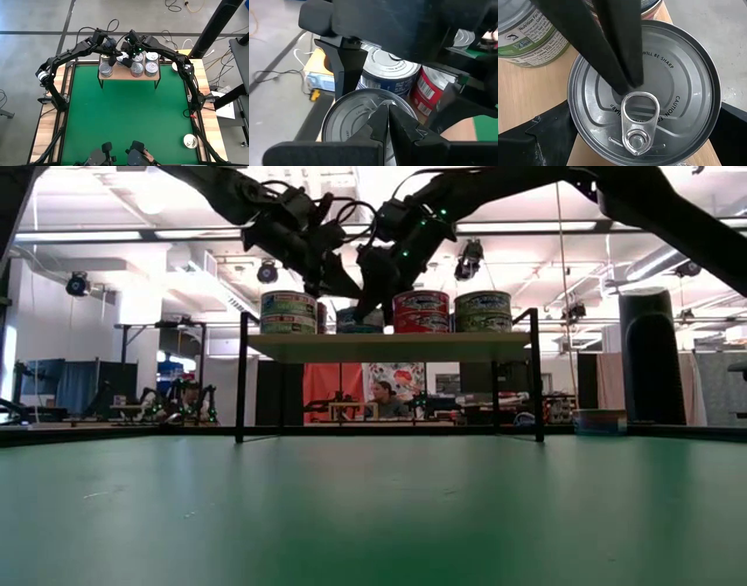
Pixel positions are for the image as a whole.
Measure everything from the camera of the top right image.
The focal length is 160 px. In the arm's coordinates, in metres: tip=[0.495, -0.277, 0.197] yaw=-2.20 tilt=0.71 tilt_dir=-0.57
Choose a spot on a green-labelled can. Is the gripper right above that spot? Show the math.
Green-labelled can: at (526, 33)
Where the gripper would land: (644, 105)
Error right in the image ≈ -0.088 m
Error up in the image ≈ 0.053 m
Image right, in the arm's axes = (cos(yaw), sin(yaw)) = (cos(-2.20), sin(-2.20)) = (-0.589, -0.808)
Image up, in the arm's axes = (-sin(yaw), cos(yaw)) = (0.808, -0.589)
Move = error right * image right + error up * image up = -0.088 * (-0.589, -0.808) + 0.053 * (0.808, -0.589) = (0.095, 0.040) m
Goal = tip + move = (0.495, -0.277) + (0.095, 0.040) = (0.590, -0.237) m
Distance to move = sqrt(0.095^2 + 0.040^2) = 0.103 m
Lined up (within 0.02 m)? 0.103 >= 0.02, so no
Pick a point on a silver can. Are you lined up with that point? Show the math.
Silver can: at (678, 87)
Where the gripper would land: (644, 105)
Error right in the image ≈ 0.018 m
Error up in the image ≈ 0.004 m
Image right, in the arm's axes = (cos(yaw), sin(yaw)) = (cos(-2.20), sin(-2.20)) = (-0.589, -0.808)
Image up, in the arm's axes = (-sin(yaw), cos(yaw)) = (0.808, -0.589)
Move = error right * image right + error up * image up = 0.018 * (-0.589, -0.808) + 0.004 * (0.808, -0.589) = (-0.007, -0.017) m
Goal = tip + move = (0.495, -0.277) + (-0.007, -0.017) = (0.488, -0.294) m
Distance to move = sqrt((-0.007)^2 + (-0.017)^2) = 0.018 m
Lined up (within 0.02 m)? 0.018 < 0.02, so yes
